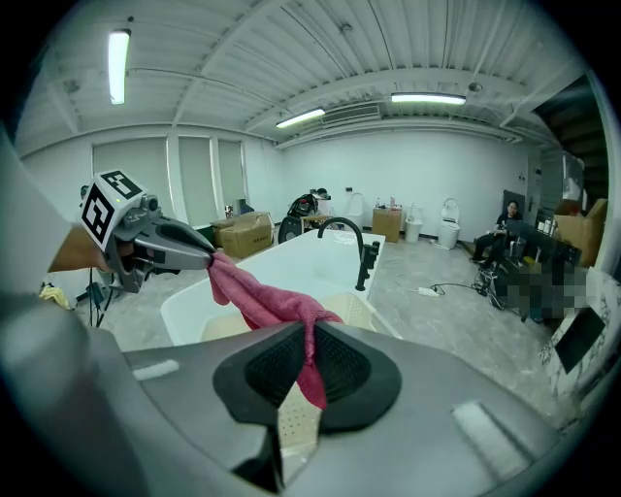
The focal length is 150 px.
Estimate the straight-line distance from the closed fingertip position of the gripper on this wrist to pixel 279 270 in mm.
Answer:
1099

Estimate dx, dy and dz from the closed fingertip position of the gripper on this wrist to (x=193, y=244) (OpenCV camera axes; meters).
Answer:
(-0.159, -0.059, 0.074)

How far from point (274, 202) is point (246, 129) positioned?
2.353 m

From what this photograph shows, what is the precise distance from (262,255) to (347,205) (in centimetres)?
357.1

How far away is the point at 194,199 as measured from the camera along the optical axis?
282.8 cm

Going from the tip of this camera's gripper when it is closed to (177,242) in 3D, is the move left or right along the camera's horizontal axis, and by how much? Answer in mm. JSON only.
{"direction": "left", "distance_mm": 165}

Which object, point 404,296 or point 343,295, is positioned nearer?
point 343,295

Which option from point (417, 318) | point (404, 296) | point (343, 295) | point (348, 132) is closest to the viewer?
point (343, 295)

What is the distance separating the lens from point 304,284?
1428 millimetres

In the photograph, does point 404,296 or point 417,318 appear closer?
point 417,318

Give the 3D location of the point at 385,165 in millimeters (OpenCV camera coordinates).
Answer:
(1919, -2064, 3136)

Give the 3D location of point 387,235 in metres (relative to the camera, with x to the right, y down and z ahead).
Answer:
(1.727, -0.280, 2.982)

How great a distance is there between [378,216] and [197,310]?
10.834 ft

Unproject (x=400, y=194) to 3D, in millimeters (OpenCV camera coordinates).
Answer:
(2274, -1332, 3189)

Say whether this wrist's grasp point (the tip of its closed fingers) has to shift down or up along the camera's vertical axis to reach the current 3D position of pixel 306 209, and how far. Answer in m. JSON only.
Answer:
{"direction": "up", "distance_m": 0.600}

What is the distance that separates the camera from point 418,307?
1.175 meters

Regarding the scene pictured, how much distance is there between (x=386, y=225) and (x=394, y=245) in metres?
0.455

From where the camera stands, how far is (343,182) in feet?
12.743

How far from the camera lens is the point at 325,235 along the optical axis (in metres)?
1.570

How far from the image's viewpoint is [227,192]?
3.537 metres

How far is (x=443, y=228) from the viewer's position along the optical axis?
8.497ft

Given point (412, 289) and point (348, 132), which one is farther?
point (348, 132)

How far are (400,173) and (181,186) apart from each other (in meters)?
5.070

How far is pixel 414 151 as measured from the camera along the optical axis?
264.3 cm

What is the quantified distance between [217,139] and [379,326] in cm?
455.0

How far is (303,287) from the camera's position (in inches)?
56.03

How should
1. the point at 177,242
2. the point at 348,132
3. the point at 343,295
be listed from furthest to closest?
the point at 348,132 → the point at 343,295 → the point at 177,242
